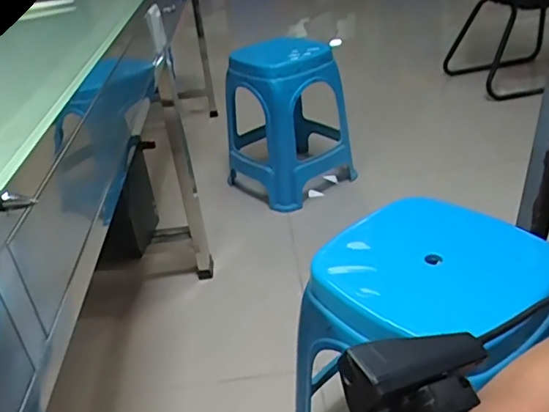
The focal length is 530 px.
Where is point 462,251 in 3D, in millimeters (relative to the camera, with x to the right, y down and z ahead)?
(264, 63, 750)

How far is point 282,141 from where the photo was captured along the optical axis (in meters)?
1.552

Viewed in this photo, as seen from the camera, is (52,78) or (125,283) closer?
(52,78)

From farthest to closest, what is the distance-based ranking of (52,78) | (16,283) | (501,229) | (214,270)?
1. (214,270)
2. (501,229)
3. (52,78)
4. (16,283)

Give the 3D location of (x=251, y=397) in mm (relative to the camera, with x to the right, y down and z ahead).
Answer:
(-48, 402, 1118)

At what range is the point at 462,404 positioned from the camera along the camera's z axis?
0.249 m

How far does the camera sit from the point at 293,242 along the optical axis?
1.683 metres

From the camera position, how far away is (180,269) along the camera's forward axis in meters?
1.431

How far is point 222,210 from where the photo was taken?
72.78 inches

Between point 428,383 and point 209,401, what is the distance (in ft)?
3.187

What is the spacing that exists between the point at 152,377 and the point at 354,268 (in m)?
0.683

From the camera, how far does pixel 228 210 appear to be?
72.16 inches

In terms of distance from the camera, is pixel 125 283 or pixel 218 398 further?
pixel 125 283

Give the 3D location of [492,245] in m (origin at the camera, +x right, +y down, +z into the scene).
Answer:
(0.302, 0.055, 0.739)

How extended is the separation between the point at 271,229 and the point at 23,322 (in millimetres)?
1379

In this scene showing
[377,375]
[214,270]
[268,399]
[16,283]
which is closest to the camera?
[377,375]

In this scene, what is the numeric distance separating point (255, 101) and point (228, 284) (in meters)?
0.529

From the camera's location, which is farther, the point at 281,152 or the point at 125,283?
the point at 281,152

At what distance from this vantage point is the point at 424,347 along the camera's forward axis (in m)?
0.267

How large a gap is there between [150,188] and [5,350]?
3.456 ft

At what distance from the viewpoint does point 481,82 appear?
7.230ft

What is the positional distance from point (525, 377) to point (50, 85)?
0.468 metres

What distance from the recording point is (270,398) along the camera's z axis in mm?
1107
